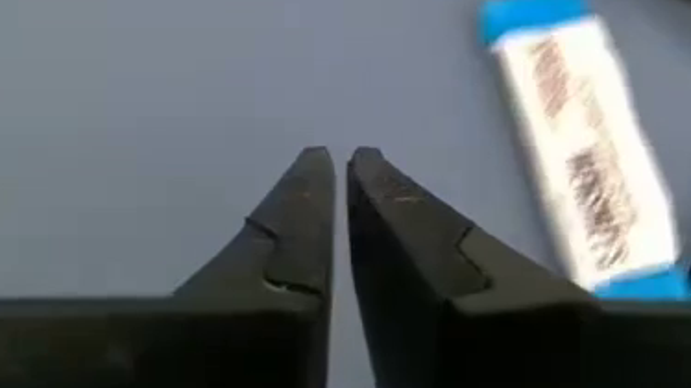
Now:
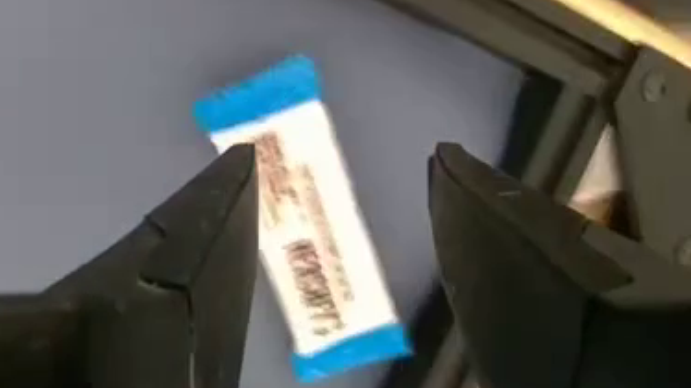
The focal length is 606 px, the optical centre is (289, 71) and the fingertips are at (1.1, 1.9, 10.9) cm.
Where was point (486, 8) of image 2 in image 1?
out of view
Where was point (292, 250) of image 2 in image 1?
[573, 165]
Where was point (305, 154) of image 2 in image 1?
[584, 66]
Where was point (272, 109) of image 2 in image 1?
[553, 19]
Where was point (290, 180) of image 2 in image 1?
[571, 90]
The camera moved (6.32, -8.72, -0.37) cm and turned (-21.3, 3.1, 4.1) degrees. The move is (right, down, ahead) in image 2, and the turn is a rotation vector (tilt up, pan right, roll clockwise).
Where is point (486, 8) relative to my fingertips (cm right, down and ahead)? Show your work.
Match in image 1: out of view, so can't triangulate
Depth by eye: about 15.7 cm
Right of the camera = (x - centre x) * depth / focal length = (486 - 289) * 15.7 / 606 = 5.1 cm
Down from the camera = (y - centre y) * depth / focal length = (8 - 71) * 15.7 / 606 = -1.6 cm
Offset = (right, down, depth) - fingertips = (5.1, -1.6, 15.7) - (1.1, 1.9, 10.9) = (4.0, -3.5, 4.8) cm
Would closing now pinch that exact spot? no
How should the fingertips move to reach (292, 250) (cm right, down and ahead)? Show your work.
Match in image 1: (573, 165)
Lens distortion: small
Without the rotation = (573, 165) rotated by (21.3, -3.1, -4.1) degrees = (536, -82)
Disparity in y = -82 - 250 = -332 px
Pixels from centre = -82 - 71 = -153 px
Depth = (focal length * move down - pixels from centre * move ahead) / disparity = (606 * (-8.72) - (-153) * (-0.37)) / (-332) = (-5284.32 - 56.61) / (-332) = -5340.93 / (-332) = 16.1 cm
Right of the camera = (x - centre x) * depth / focal length = (292 - 289) * 16.1 / 606 = 0.1 cm
Down from the camera = (y - centre y) * depth / focal length = (250 - 71) * 16.1 / 606 = 4.8 cm
Offset = (right, down, depth) - fingertips = (0.1, 4.8, 16.1) - (1.1, 1.9, 10.9) = (-1.0, 2.9, 5.2) cm
Would closing now pinch that exact spot? no
